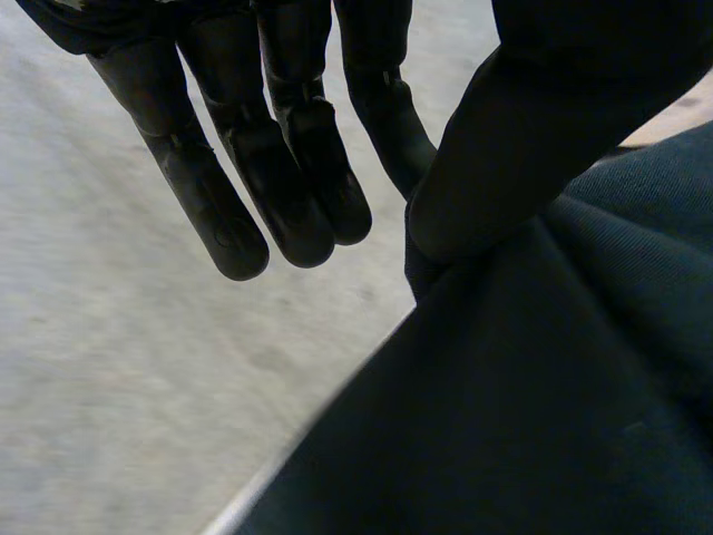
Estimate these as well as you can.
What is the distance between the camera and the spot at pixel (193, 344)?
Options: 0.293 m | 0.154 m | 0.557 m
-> 0.557 m
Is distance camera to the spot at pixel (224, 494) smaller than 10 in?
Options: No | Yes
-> No
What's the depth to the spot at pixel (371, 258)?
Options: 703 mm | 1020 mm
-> 703 mm
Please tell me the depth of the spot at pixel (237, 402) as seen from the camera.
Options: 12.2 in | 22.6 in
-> 22.6 in
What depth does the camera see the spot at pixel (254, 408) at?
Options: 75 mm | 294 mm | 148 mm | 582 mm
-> 582 mm
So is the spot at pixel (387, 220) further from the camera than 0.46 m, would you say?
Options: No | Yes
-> Yes
